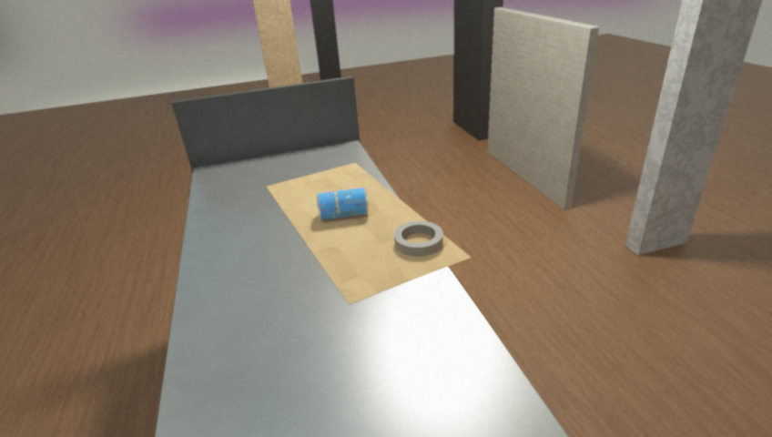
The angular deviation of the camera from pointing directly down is 59°.
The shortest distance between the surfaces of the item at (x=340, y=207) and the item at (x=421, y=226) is 4.4 inches.
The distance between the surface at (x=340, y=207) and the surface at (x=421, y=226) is 8.0 inches.
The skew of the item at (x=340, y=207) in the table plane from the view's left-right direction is 10°.
